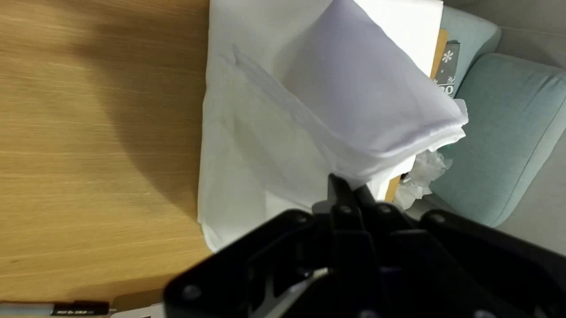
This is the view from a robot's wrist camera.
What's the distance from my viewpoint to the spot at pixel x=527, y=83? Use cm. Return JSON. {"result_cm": 90.3}
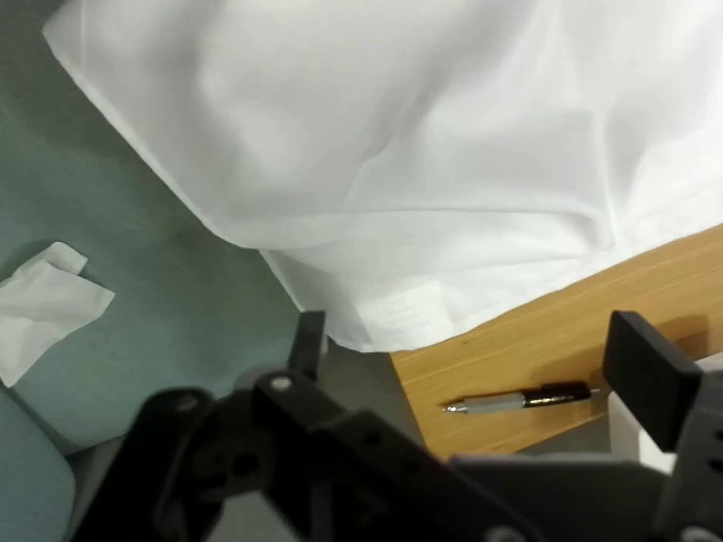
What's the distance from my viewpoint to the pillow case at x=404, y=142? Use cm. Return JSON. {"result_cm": 32.6}
